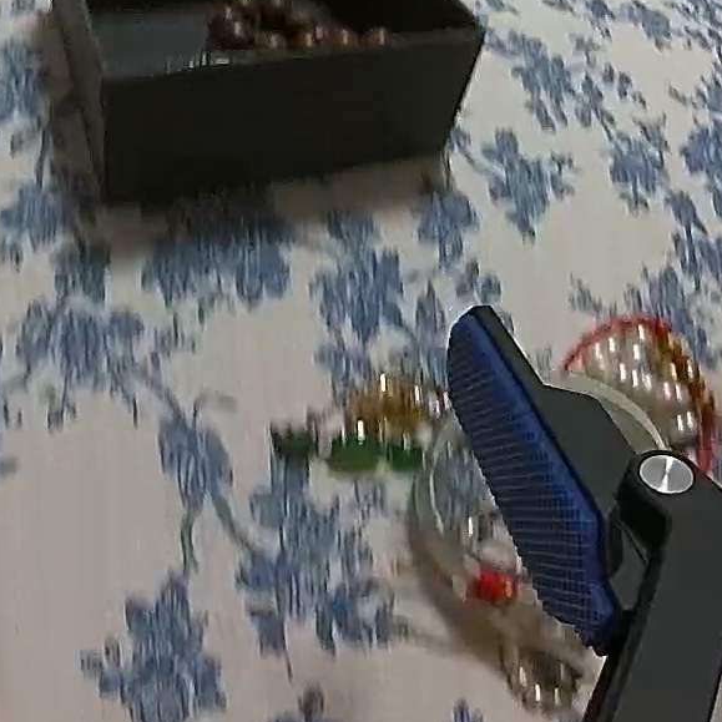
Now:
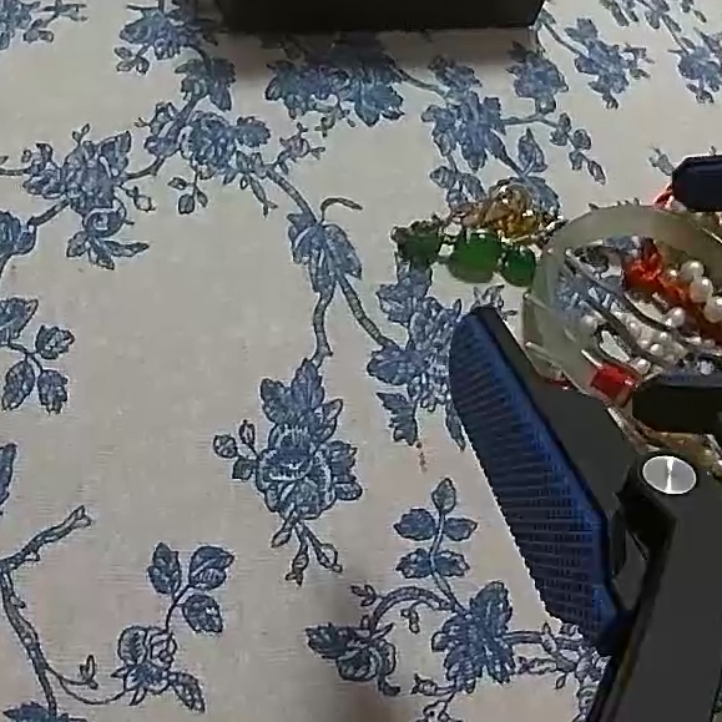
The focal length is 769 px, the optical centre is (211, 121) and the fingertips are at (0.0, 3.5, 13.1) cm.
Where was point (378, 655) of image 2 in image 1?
out of view
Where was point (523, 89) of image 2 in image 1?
[427, 234]
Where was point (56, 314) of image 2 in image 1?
out of view
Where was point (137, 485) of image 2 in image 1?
[12, 699]
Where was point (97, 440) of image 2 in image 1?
out of view
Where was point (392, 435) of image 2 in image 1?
[258, 646]
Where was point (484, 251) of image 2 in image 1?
[364, 449]
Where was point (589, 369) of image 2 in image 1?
[468, 578]
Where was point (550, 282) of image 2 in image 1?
[433, 478]
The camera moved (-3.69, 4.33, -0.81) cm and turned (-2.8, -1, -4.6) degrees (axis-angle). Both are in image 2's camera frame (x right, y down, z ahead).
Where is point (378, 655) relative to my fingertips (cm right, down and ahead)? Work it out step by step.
Match in image 1: out of view, so can't triangulate
Depth ≈ 12.3 cm
Right of the camera ≈ 3.3 cm
Down from the camera ≈ 10.6 cm
From the fingertips = (right, down, depth) - fingertips = (3.3, 10.6, 12.3) - (0.0, 3.5, 13.1) = (3.3, 7.1, -0.8) cm
Between the fingers? no
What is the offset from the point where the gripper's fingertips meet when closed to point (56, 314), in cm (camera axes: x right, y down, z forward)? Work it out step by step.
Match in image 1: out of view, so can't triangulate
Depth ≈ 17.2 cm
Right of the camera ≈ -3.6 cm
Down from the camera ≈ 4.5 cm
From the fingertips = (right, down, depth) - fingertips = (-3.6, 4.5, 17.2) - (0.0, 3.5, 13.1) = (-3.6, 1.0, 4.1) cm
Between the fingers? no
